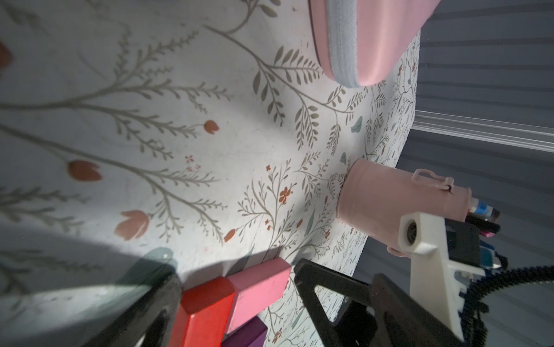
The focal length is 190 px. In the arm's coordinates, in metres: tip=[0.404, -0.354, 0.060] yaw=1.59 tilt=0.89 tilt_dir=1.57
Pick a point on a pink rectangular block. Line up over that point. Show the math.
Pink rectangular block: pixel (260, 283)
Where the gripper would land: (229, 245)
Gap right in the image ≈ 0.009 m
Gap up in the image ≈ -0.032 m
Image right, in the arm's axes = (cos(yaw), sin(yaw)) = (cos(1.59), sin(1.59)) = (-0.019, 1.000)
Image up, in the arm's axes = (-sin(yaw), cos(yaw)) = (-1.000, -0.019)
Move = gap right × image right + gap up × image up = 0.009 × (-0.019, 1.000) + (-0.032) × (-1.000, -0.019) = (0.032, 0.010) m
Goal = tip + move = (0.404, -0.354) + (0.032, 0.010) = (0.436, -0.344) m
Distance to move = √(0.032² + 0.010²) = 0.034 m
Lined up before the move (within 0.02 m)? 0.034 ≥ 0.02, so no
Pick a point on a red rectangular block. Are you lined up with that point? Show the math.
Red rectangular block: pixel (206, 301)
Where the gripper would land: (229, 245)
Gap right in the image ≈ -0.023 m
Gap up in the image ≈ -0.013 m
Image right, in the arm's axes = (cos(yaw), sin(yaw)) = (cos(1.59), sin(1.59)) = (-0.019, 1.000)
Image up, in the arm's axes = (-sin(yaw), cos(yaw)) = (-1.000, -0.019)
Move = gap right × image right + gap up × image up = -0.023 × (-0.019, 1.000) + (-0.013) × (-1.000, -0.019) = (0.013, -0.023) m
Goal = tip + move = (0.404, -0.354) + (0.013, -0.023) = (0.417, -0.377) m
Distance to move = √(0.013² + (-0.023)²) = 0.026 m
Lined up (within 0.02 m)? 0.026 ≥ 0.02, so no
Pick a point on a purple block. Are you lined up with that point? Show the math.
Purple block: pixel (249, 336)
Where the gripper would land: (229, 245)
Gap right in the image ≈ 0.000 m
Gap up in the image ≈ -0.088 m
Image right, in the arm's axes = (cos(yaw), sin(yaw)) = (cos(1.59), sin(1.59)) = (-0.019, 1.000)
Image up, in the arm's axes = (-sin(yaw), cos(yaw)) = (-1.000, -0.019)
Move = gap right × image right + gap up × image up = 0.000 × (-0.019, 1.000) + (-0.088) × (-1.000, -0.019) = (0.088, 0.002) m
Goal = tip + move = (0.404, -0.354) + (0.088, 0.002) = (0.492, -0.352) m
Distance to move = √(0.088² + 0.002²) = 0.088 m
Lined up (within 0.02 m)? 0.088 ≥ 0.02, so no
